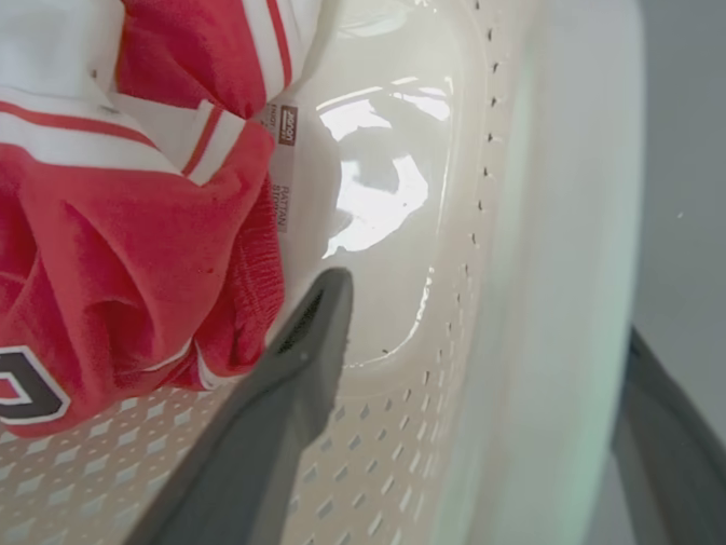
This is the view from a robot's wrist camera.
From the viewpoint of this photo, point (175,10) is 21.9 cm away.
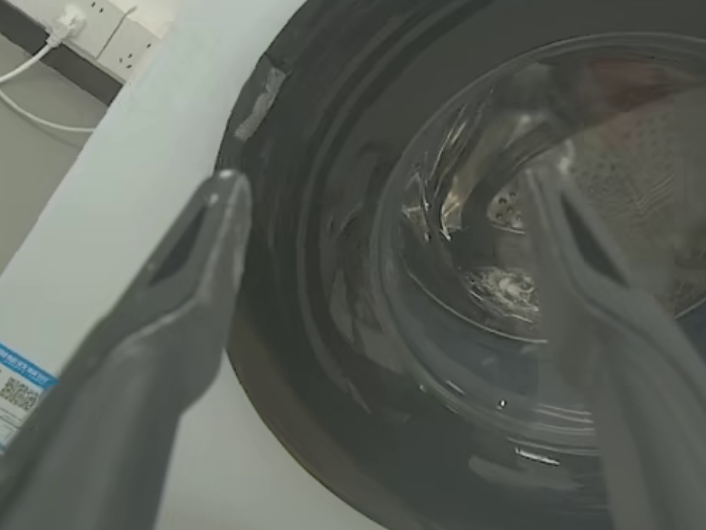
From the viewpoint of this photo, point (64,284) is 52.6 cm away.
